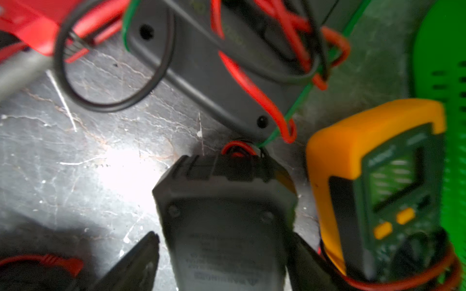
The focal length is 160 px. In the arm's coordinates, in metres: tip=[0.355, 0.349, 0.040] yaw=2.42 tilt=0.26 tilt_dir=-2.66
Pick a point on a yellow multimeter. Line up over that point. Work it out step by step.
Yellow multimeter: pixel (374, 158)
Spot straight below the gripper: (222, 210)
Gap right in the image ≈ 0.066 m
Gap up in the image ≈ 0.050 m
Image right, in the arm's axes = (cos(yaw), sin(yaw)) = (cos(2.42), sin(2.42)) = (-0.751, 0.661)
Image up, in the arm's axes = (-sin(yaw), cos(yaw)) = (-0.661, -0.751)
Move = gap right × image right + gap up × image up = 0.066 × (-0.751, 0.661) + 0.050 × (-0.661, -0.751) = (-0.083, 0.006) m
New position = tip + move = (0.355, 0.349) + (-0.083, 0.006) = (0.272, 0.355) m
Distance to move = √((-0.083)² + 0.006²) = 0.083 m
Lined up before the move (within 0.02 m)? 0.083 ≥ 0.02, so no
